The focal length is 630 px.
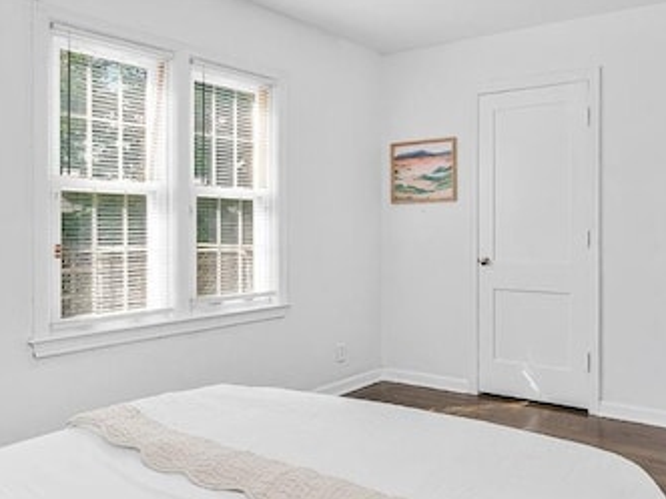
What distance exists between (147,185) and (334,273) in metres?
1.55

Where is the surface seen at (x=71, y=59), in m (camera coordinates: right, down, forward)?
(-1.21, -0.90, 3.08)

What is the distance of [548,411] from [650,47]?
238 centimetres

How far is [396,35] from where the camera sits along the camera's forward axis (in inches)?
171

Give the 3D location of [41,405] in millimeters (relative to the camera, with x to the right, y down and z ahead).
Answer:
(-1235, 658, 2987)

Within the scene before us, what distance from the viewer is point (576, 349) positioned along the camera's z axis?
3993 millimetres

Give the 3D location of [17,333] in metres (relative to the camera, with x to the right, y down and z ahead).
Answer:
(-1.31, 0.34, 2.90)

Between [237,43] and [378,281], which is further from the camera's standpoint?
[378,281]

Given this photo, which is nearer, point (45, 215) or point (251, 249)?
point (45, 215)

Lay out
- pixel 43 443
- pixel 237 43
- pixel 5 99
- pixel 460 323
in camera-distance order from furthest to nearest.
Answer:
1. pixel 460 323
2. pixel 237 43
3. pixel 5 99
4. pixel 43 443

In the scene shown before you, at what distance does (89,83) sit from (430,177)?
240 cm

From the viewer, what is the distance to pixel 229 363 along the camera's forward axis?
3.79 m

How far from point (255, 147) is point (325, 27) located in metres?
0.99

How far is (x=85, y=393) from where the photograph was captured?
3143mm

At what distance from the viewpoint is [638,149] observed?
366 cm

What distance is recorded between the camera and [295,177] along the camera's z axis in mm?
4182

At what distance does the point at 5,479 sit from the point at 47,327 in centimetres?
144

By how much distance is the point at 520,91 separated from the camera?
4.14 m

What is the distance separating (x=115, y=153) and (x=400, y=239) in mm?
2259

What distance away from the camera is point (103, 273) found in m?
3.26

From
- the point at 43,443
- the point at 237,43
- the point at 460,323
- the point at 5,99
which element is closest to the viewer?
the point at 43,443

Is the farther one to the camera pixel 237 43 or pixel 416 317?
pixel 416 317

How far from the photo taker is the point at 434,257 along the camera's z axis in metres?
4.63
